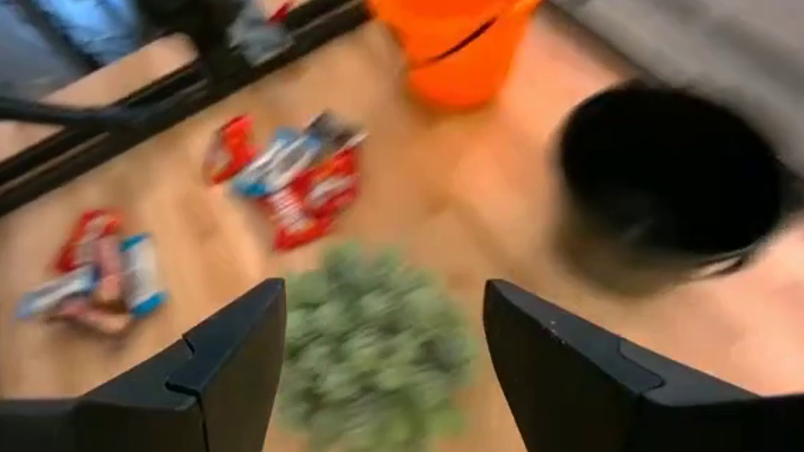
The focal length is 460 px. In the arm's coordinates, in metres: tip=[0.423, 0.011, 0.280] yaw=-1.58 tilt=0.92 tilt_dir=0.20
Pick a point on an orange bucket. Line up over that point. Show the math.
Orange bucket: at (466, 43)
Going straight down, the gripper lands at: (460, 423)
Error right in the picture ~ 0.042 m
Error up in the picture ~ 0.297 m
Picture right, in the arm's axes = (cos(yaw), sin(yaw)) = (cos(-1.58), sin(-1.58)) = (-0.009, -1.000)
Picture up, in the arm's axes = (-sin(yaw), cos(yaw)) = (1.000, -0.009)
Move = error right * picture right + error up * picture up = 0.042 * (-0.009, -1.000) + 0.297 * (1.000, -0.009) = (0.297, -0.045) m
Target = tip + move = (0.423, 0.011) + (0.297, -0.045) = (0.720, -0.034) m
Length of the move = sqrt(0.297**2 + (-0.045)**2) = 0.300 m
Lined up before moving (within 0.02 m)? 0.300 >= 0.02, so no
